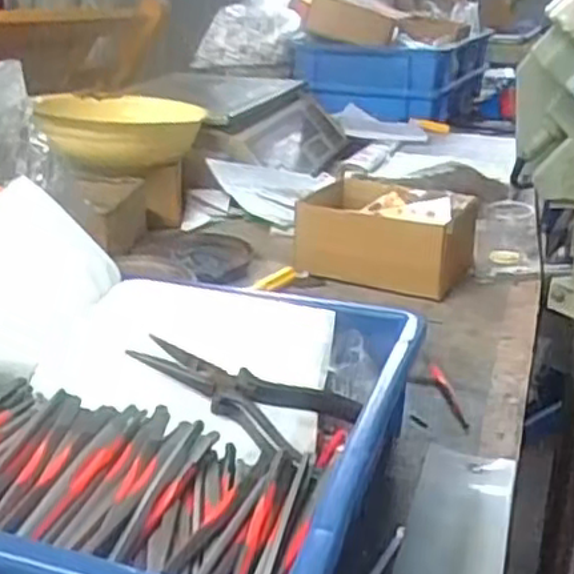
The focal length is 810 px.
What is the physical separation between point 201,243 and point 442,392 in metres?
0.335

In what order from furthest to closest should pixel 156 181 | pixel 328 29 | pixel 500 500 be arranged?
pixel 328 29 → pixel 156 181 → pixel 500 500

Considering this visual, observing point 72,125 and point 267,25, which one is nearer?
point 72,125

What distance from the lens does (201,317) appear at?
52.9cm

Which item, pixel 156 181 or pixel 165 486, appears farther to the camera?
pixel 156 181

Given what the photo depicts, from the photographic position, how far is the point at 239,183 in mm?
923

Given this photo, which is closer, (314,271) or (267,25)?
(314,271)

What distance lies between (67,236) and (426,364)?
0.277 m

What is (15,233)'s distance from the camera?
0.510 metres

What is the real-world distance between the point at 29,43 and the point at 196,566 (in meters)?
0.857

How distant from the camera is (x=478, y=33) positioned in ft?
5.133

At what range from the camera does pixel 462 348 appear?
2.091ft

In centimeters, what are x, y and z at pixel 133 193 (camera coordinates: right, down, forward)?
(-15.0, -9.1, 79.2)

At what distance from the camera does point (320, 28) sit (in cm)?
137.0

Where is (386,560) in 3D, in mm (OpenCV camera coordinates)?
(51, 139, 420)

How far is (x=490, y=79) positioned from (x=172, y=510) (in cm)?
152.4

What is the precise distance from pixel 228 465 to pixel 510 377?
27.2cm

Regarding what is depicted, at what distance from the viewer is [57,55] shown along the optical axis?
1.065 metres

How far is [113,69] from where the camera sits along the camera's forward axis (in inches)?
45.09

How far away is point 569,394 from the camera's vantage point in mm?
712

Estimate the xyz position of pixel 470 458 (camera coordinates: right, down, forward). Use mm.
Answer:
(112, 105, 500)

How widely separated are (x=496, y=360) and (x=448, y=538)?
8.56 inches

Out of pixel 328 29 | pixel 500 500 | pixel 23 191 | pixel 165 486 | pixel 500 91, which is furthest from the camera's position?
pixel 500 91
